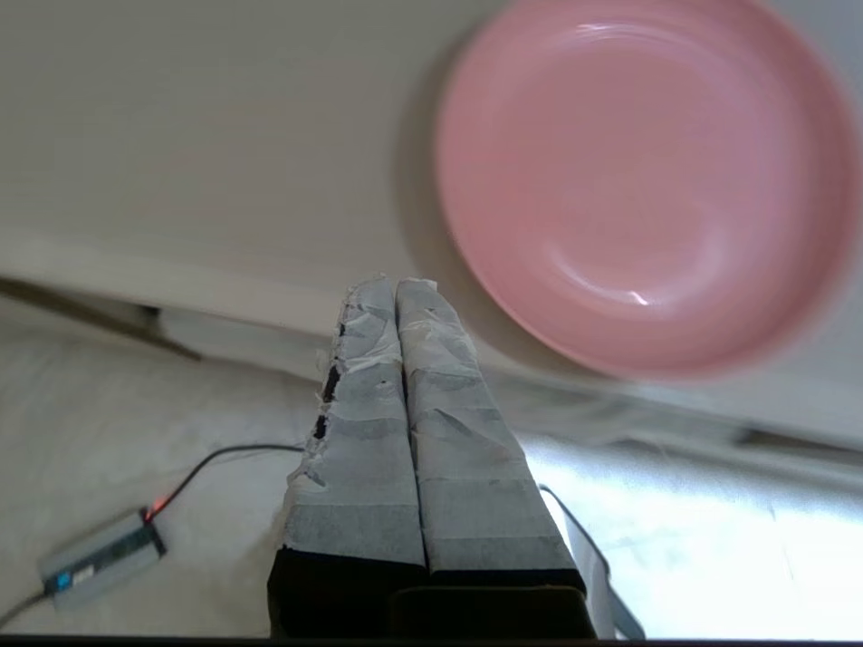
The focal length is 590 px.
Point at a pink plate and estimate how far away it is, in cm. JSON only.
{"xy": [652, 166], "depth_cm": 29.5}
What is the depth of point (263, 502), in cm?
113.1
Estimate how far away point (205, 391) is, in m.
1.16
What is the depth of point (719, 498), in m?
1.15
